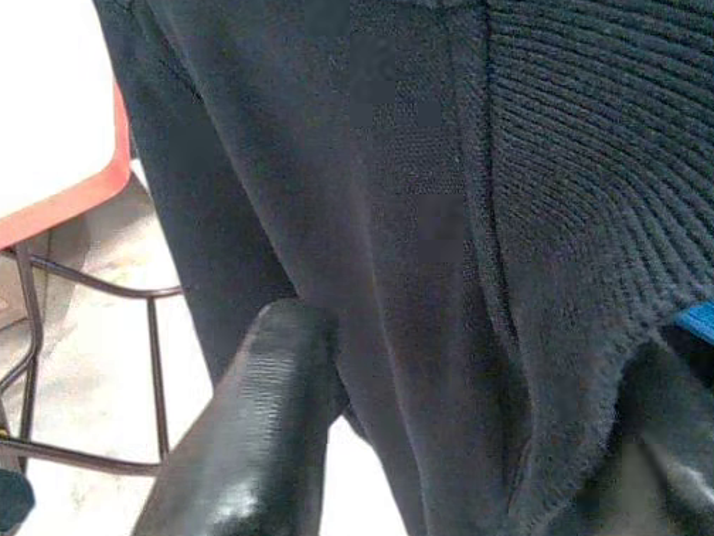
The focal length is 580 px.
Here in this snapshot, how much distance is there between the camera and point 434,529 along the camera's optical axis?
215 millimetres

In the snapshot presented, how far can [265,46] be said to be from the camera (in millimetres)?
129

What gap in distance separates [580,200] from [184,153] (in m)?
0.156

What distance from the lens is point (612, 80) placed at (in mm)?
66

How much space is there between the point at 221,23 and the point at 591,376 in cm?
11.7

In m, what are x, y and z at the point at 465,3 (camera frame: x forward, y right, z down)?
(0.079, 0.015, -0.036)

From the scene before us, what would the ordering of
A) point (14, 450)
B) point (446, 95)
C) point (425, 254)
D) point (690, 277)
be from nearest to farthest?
point (690, 277) → point (446, 95) → point (425, 254) → point (14, 450)

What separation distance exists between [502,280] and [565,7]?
0.143 feet

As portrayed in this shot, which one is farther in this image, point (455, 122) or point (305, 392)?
point (455, 122)

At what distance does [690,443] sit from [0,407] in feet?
3.037

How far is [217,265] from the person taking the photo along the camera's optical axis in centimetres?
22.6

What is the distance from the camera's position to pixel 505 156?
0.272 feet

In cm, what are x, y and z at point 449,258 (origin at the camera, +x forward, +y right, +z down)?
(11.6, 1.9, -0.2)

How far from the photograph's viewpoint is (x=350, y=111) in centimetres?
11.4

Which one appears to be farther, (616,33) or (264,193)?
(264,193)

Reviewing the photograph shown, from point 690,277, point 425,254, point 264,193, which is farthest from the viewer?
point 264,193

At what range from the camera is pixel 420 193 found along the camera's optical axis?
0.360ft

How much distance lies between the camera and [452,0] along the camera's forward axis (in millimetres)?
80

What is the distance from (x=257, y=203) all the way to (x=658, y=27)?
0.130m

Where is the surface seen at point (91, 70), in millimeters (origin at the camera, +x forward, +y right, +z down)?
(532, -234, -175)

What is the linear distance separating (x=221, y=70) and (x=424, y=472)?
5.45 inches

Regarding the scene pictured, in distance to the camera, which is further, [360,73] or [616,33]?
[360,73]

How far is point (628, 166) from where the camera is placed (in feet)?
0.218
